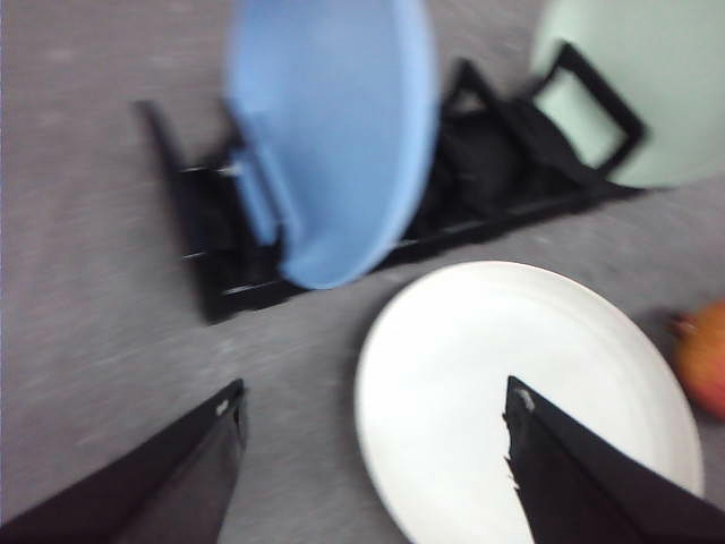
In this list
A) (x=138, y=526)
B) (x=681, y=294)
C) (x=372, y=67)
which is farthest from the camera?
(x=681, y=294)

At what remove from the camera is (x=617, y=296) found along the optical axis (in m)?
0.389

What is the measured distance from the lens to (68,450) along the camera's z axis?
283 millimetres

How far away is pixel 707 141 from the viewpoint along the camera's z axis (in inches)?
14.62

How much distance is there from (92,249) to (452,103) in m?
0.284

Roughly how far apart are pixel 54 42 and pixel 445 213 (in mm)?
371

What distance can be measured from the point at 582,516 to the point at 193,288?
30.2cm

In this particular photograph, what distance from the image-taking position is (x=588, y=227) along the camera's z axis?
41.9 cm

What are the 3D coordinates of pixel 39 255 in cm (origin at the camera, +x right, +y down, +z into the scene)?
(-22.2, -1.0, 34.0)

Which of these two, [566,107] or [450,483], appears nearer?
[450,483]

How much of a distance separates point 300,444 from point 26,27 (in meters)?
0.434

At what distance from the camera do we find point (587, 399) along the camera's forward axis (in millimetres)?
340

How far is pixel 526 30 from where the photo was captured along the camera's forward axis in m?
0.545

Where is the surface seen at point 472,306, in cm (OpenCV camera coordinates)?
(6.7, 2.5, 35.9)

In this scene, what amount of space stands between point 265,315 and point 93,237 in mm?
131

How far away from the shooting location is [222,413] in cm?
10.6

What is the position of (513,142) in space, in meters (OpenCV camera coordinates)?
(0.096, -0.091, 0.362)

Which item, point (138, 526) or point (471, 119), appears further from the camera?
point (471, 119)

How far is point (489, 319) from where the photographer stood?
360 mm

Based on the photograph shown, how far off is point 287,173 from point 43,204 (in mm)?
171

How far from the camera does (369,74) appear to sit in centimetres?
27.9

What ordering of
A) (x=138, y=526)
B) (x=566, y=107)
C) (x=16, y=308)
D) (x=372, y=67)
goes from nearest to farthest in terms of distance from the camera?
1. (x=138, y=526)
2. (x=372, y=67)
3. (x=16, y=308)
4. (x=566, y=107)

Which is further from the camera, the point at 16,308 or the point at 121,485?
the point at 16,308
